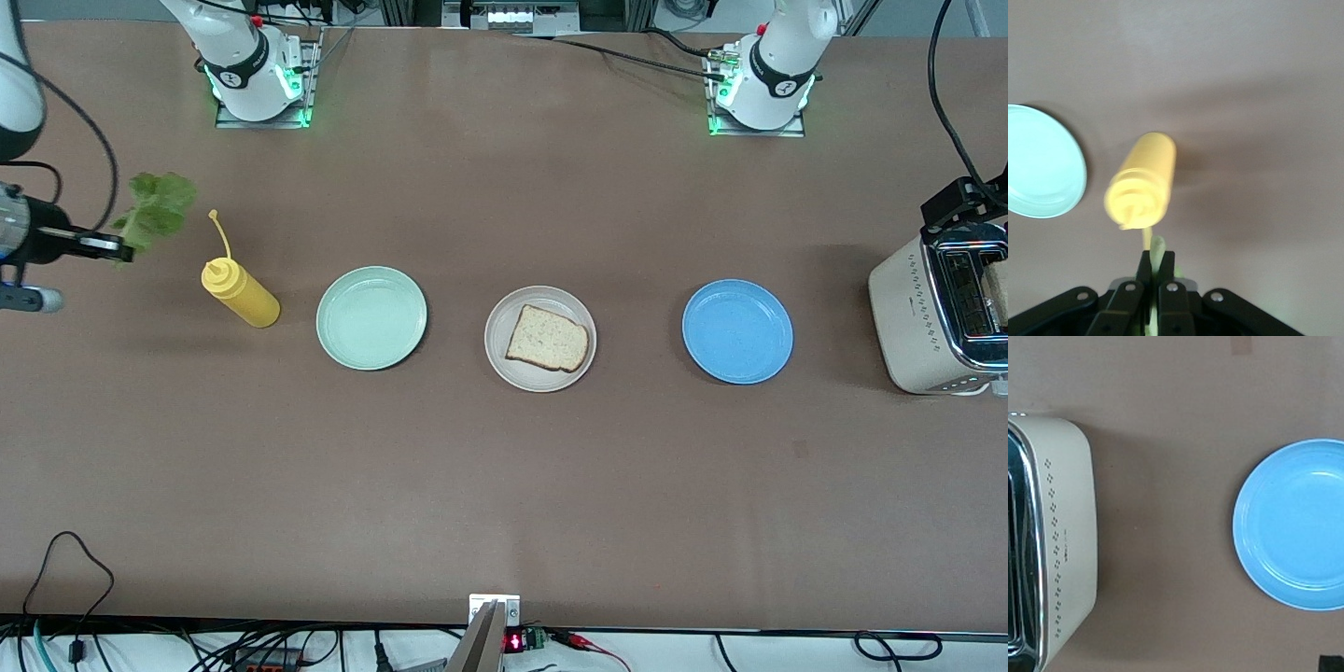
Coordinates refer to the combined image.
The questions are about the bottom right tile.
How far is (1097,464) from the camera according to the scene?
1.925 feet

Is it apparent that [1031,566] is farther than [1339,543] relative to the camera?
No

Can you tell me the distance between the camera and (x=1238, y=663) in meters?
0.60

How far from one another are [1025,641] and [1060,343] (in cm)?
33.3

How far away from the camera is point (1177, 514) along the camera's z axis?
0.58 metres

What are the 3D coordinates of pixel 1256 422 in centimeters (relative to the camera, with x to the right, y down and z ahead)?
(9.3, -9.4, 55.8)

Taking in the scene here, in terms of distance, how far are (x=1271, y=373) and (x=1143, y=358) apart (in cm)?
14.8

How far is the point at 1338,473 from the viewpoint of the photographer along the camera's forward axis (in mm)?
548

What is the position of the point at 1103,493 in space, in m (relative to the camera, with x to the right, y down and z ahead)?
(-0.086, -0.013, 0.591)

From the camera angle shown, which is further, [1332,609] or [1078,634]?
[1078,634]

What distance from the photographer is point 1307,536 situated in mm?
565

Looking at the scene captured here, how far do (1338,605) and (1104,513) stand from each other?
0.29 m

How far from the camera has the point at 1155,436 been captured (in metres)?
0.57

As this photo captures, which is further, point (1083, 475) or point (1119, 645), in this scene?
point (1119, 645)

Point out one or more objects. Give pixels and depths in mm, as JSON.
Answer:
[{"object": "blue plate", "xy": [1319, 524], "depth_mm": 561}, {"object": "toaster", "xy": [1059, 541], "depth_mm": 460}]

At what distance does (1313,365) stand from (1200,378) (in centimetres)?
12.9

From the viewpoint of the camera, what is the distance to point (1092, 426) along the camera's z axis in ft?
1.91

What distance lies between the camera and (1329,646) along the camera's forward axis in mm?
588
